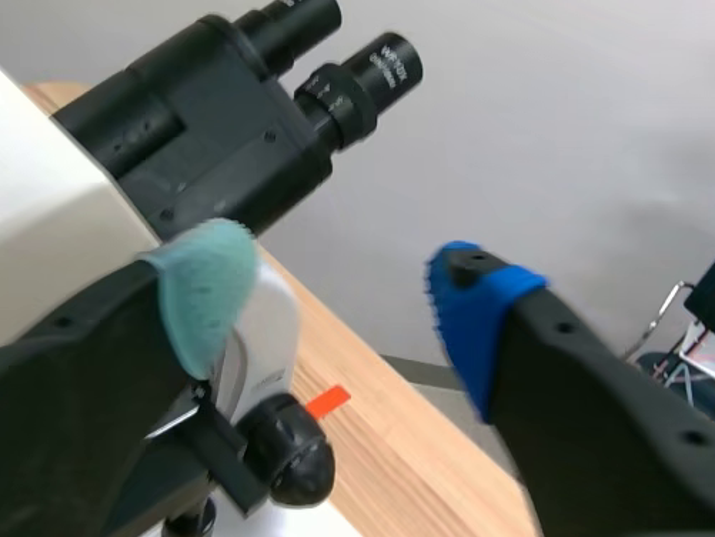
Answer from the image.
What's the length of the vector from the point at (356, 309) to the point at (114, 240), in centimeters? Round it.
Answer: 126cm
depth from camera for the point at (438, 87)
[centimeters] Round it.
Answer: 107cm
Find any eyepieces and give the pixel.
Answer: (386, 70)
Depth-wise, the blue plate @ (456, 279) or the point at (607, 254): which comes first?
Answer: I can't see the blue plate here.
